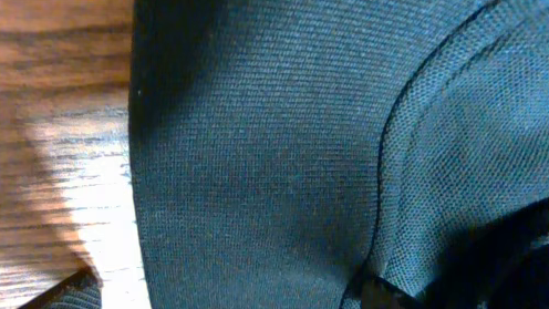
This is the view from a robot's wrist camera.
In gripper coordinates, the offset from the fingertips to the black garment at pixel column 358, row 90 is 2.7 centimetres to the right, 5.3 centimetres up and 0.3 centimetres forward.
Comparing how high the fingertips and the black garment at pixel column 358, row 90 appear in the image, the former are lower.
